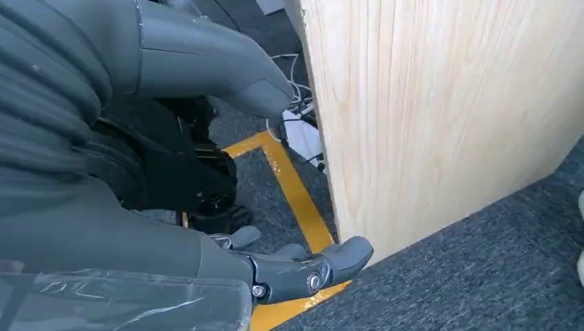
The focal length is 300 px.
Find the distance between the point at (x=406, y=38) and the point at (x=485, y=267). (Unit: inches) Somewhere around 22.5 in.
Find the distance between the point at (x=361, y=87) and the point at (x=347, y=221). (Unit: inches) Somewhere around 9.8 in.
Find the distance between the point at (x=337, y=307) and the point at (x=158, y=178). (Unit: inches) Somewhere around 18.8 in.
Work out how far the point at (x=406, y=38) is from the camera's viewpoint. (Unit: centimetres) It's about 28.5 cm away.
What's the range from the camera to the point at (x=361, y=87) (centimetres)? It's 30.6 cm away.
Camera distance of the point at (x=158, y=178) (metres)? Close to 0.326 m.
